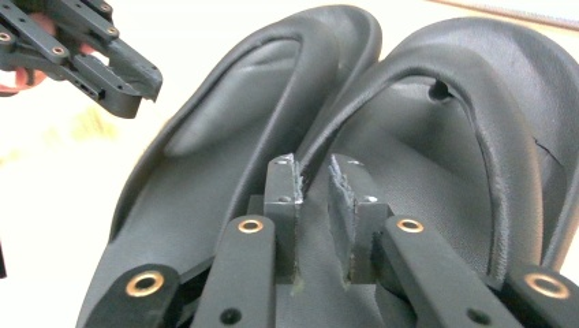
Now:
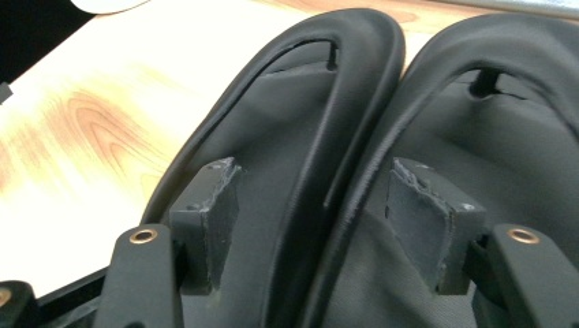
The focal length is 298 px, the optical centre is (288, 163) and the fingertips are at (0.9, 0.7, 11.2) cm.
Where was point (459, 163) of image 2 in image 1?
[407, 162]
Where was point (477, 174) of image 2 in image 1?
[420, 173]
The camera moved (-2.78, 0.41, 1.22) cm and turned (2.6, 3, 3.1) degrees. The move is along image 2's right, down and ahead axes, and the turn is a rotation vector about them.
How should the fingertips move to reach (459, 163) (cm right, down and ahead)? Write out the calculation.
Same point in image 1: (407, 162)
Lens distortion: small
Without the rotation = (407, 162) rotated by (-2.6, -3, -3.1) degrees = (389, 170)
Disparity in x = 389 - 459 = -70 px
Pixels from centre = 389 - 288 = 101 px
Depth = (focal length * move right - pixels from centre * move ahead) / disparity = (298 * (-2.78) - 101 * 1.22) / (-70) = (-828.44 - 123.22) / (-70) = -951.66 / (-70) = 13.6 cm
Right of the camera = (x - centre x) * depth / focal length = (459 - 288) * 13.6 / 298 = 7.8 cm
Down from the camera = (y - centre y) * depth / focal length = (163 - 163) * 13.6 / 298 = 0.0 cm
From the fingertips = (right, down, depth) - fingertips = (7.8, 0.0, 13.6) - (0.9, 0.7, 11.2) = (6.9, -0.7, 2.4) cm
Between the fingers? no
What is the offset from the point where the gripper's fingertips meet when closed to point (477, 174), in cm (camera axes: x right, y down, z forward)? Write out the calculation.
Same point in image 1: (420, 173)
Lens distortion: small
Without the rotation = (420, 173) rotated by (-2.6, -3, -3.1) degrees = (403, 180)
Disparity in x = 403 - 477 = -74 px
Pixels from centre = 403 - 288 = 115 px
Depth = (focal length * move right - pixels from centre * move ahead) / disparity = (298 * (-2.78) - 115 * 1.22) / (-74) = (-828.44 - 140.3) / (-74) = -968.74 / (-74) = 13.1 cm
Right of the camera = (x - centre x) * depth / focal length = (477 - 288) * 13.1 / 298 = 8.3 cm
Down from the camera = (y - centre y) * depth / focal length = (174 - 163) * 13.1 / 298 = 0.5 cm
From the fingertips = (right, down, depth) - fingertips = (8.3, 0.5, 13.1) - (0.9, 0.7, 11.2) = (7.4, -0.2, 1.9) cm
Between the fingers? no
